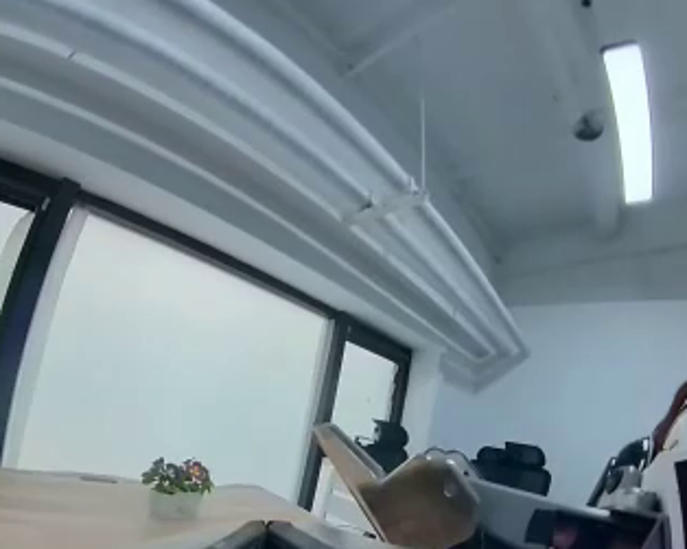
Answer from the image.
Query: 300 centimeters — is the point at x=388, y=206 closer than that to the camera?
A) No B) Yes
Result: B
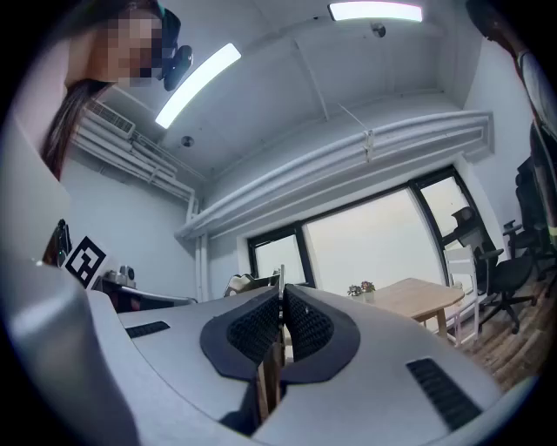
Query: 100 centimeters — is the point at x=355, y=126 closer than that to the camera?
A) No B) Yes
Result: A
